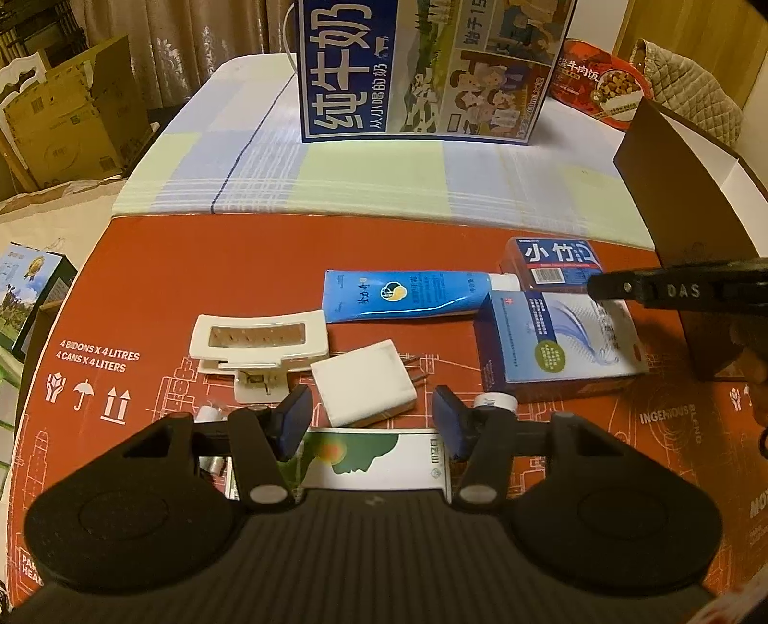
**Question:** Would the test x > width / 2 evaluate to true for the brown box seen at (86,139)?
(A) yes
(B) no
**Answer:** B

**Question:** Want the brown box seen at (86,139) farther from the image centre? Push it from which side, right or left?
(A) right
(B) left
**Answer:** A

